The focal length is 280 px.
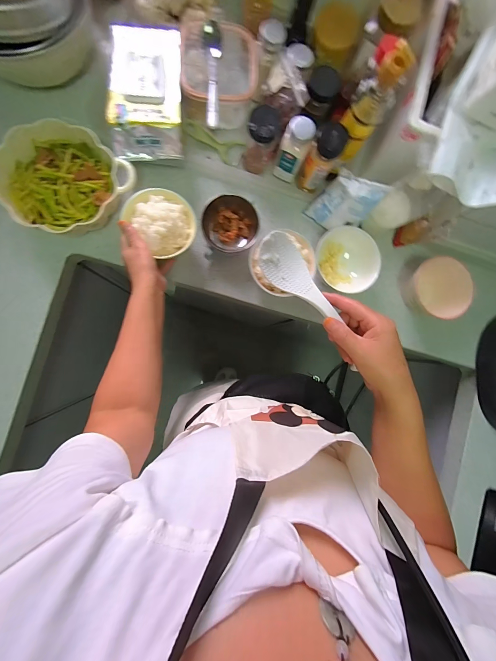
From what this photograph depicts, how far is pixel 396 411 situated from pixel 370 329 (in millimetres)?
95

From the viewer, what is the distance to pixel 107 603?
142 millimetres

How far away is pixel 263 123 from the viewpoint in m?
0.47

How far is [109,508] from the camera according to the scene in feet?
0.57

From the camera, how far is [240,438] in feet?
0.87

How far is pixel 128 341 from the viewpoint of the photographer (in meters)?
0.40

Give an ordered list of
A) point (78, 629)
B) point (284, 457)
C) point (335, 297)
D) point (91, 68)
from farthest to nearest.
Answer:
point (91, 68), point (335, 297), point (284, 457), point (78, 629)

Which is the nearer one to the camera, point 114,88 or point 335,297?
point 335,297

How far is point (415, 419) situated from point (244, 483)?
216 millimetres

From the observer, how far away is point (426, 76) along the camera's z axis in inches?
18.10

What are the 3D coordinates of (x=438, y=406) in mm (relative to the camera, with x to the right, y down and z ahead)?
(524, 209, 767)

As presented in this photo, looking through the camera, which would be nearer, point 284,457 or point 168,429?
point 284,457

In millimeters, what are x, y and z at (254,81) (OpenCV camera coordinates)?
(11, -447, 500)

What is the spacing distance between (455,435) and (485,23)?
0.75 meters

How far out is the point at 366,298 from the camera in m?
0.64

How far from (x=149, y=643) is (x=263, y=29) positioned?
2.456ft

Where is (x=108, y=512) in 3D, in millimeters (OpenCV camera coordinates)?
(-86, 111, 171)

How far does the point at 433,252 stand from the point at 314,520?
610 mm

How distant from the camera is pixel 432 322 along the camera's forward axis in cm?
62.4

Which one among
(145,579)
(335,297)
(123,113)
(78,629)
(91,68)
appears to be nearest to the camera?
(78,629)

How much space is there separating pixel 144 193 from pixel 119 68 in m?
0.21

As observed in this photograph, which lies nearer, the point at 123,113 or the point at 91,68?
the point at 123,113

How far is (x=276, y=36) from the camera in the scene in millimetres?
479
